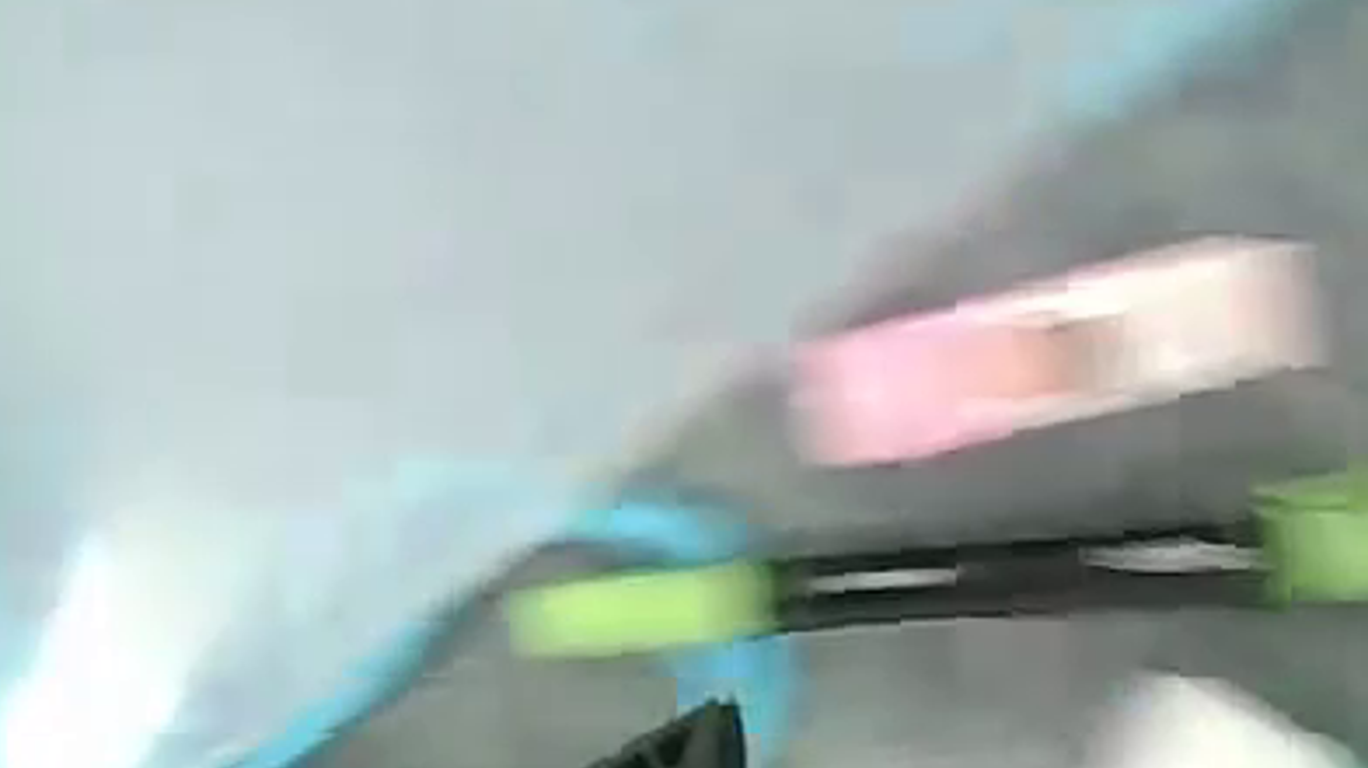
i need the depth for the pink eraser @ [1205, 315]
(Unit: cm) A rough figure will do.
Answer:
20 cm from the camera.
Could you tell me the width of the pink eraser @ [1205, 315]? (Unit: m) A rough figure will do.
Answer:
0.02 m wide.
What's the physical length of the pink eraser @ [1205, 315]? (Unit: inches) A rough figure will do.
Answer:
Best guess, 3 in.
